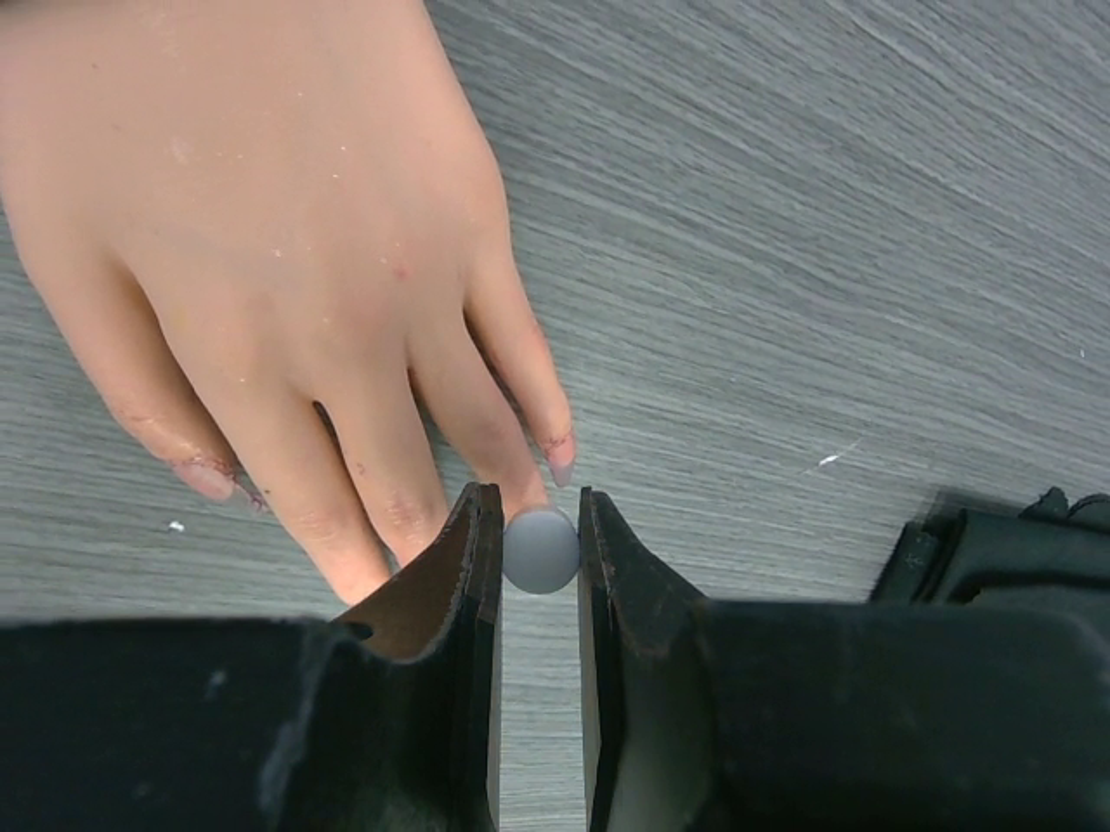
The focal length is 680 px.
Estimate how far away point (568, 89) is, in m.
0.158
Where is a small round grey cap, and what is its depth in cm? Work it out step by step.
Location: (543, 552)
Edges: (541, 510), (541, 593)
Apparent size = 593 - 510 = 83 px
Physical size: about 1.6 cm
Depth = focal length * physical size / apparent size = 680 * 1.6 / 83 = 13.1 cm
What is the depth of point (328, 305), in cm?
12.0
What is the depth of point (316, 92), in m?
0.108
